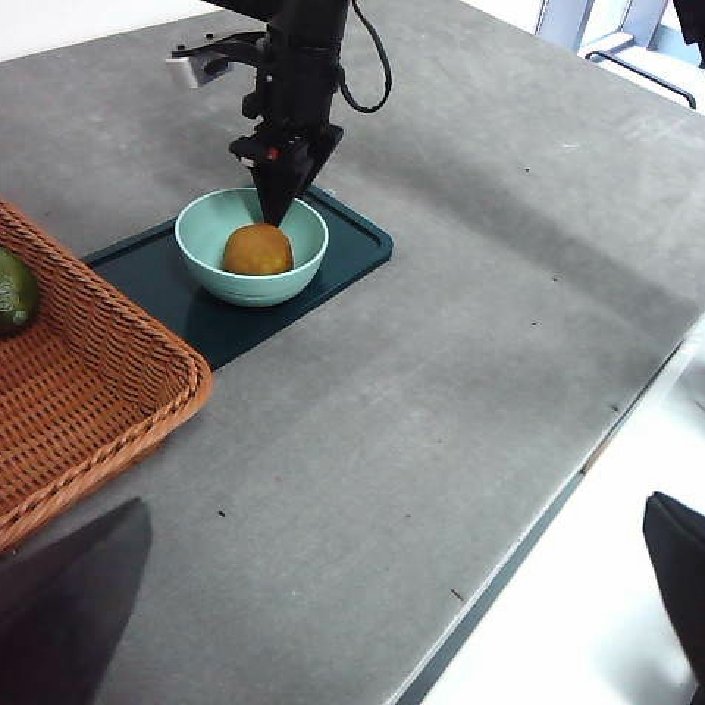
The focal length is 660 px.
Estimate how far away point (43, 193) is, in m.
0.623
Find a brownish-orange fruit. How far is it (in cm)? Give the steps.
Position in the image: (257, 248)
Edge pixels: (225, 249), (291, 249)
Span in the image = 291 − 225 = 66 px
True span ≈ 5.3 cm
Distance from the camera = focal length × true span ÷ span in the image = 660 × 5.3 ÷ 66 = 53.0 cm
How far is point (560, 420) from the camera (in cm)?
52.9
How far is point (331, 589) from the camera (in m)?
0.407
